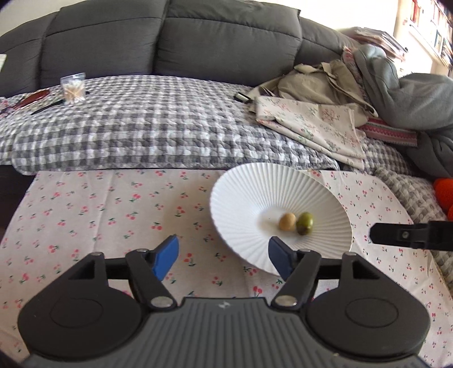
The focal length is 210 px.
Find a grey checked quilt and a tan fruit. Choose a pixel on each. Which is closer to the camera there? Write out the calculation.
Grey checked quilt: at (141, 133), depth ≈ 35.6 cm
Tan fruit: at (286, 221), depth ≈ 29.4 cm
Compare the depths: 29.4 < 35.6
Closer to the camera: tan fruit
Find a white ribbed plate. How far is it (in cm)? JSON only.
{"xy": [255, 187], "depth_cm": 33.1}
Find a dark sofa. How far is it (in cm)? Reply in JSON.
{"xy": [170, 37], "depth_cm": 65.0}
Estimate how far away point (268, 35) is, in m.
0.674
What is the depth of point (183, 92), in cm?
55.2
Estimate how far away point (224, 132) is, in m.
0.399
